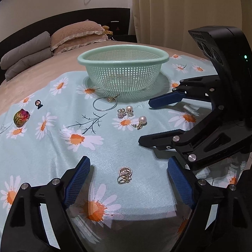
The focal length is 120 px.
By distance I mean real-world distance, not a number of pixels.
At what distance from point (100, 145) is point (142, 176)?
2.54 inches

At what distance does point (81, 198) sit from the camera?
9.8 centimetres

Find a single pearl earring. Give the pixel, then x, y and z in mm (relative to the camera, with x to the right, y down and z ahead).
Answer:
[140,121], at (21, -7, 175)

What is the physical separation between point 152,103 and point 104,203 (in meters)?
0.158

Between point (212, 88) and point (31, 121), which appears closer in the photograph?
point (212, 88)

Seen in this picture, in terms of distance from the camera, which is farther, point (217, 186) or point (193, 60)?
point (193, 60)

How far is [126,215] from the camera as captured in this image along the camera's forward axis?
9.0 cm

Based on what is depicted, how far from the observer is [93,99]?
230mm

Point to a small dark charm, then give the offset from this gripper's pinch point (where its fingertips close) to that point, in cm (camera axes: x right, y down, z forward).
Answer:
(38, 103), offset (-20.5, -8.7, 8.8)

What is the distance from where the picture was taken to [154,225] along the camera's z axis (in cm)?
8.0

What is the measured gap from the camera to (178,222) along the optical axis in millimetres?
80

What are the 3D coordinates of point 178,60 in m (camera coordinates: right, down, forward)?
(0.210, -0.261, 0.392)

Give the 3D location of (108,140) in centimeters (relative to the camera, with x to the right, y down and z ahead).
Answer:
(-2.3, 1.8, 15.4)

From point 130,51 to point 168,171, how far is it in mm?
338

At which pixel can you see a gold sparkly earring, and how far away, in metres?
(125, 174), 0.120 metres

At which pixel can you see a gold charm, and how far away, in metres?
[111, 99], 0.228 metres

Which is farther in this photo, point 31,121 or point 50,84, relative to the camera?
point 50,84

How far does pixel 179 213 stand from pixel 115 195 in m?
0.069

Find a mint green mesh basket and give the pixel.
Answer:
(122, 58)

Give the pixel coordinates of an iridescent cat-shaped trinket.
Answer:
[21, 117]

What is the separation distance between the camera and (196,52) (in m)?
0.904

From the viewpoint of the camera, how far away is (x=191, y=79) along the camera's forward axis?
158mm

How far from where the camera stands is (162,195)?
0.338ft
